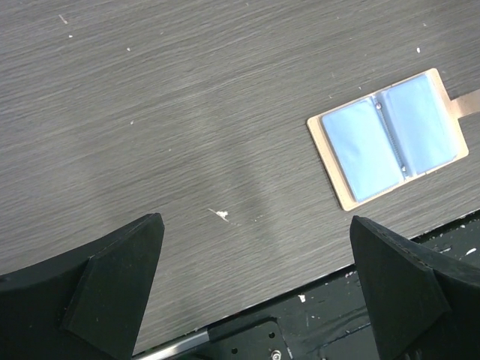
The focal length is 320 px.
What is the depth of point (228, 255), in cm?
33.0
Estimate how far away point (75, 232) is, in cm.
31.4
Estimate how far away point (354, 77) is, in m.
0.34
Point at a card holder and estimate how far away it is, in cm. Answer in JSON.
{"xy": [388, 138], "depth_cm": 33.8}
